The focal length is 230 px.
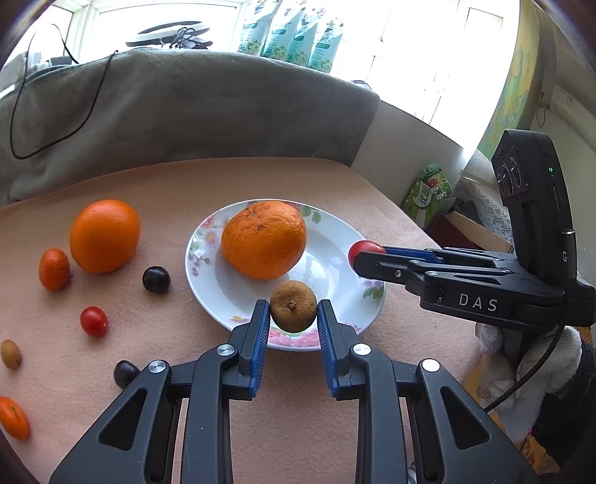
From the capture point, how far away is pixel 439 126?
149.5 cm

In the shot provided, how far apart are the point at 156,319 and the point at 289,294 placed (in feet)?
0.384

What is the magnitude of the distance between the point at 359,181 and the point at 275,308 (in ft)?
1.270

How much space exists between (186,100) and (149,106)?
0.051 meters

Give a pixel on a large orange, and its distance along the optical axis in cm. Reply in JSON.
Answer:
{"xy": [263, 239], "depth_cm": 16.5}

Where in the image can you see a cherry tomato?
[94,321]

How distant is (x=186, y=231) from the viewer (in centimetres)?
23.1

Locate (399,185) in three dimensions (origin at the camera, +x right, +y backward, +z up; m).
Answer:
(0.342, -0.669, 0.200)

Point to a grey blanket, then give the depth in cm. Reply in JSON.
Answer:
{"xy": [186, 111], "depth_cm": 24.7}

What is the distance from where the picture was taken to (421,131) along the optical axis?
52.7cm

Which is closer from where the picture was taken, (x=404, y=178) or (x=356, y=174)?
(x=356, y=174)

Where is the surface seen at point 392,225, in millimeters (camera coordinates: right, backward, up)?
(161, -346, 35)

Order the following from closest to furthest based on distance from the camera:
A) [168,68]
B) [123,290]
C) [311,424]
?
[311,424]
[123,290]
[168,68]

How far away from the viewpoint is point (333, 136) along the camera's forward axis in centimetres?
41.5

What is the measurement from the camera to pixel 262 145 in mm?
365

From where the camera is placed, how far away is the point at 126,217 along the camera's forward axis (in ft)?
0.528

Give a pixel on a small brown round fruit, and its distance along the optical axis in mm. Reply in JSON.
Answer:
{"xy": [294, 305], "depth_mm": 111}

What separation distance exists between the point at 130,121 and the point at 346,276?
324 mm

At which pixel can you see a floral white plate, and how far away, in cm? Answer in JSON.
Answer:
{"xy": [335, 231], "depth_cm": 25.4}

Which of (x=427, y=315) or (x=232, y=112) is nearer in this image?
(x=427, y=315)

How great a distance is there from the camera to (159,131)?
0.797 ft

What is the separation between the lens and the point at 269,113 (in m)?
0.321
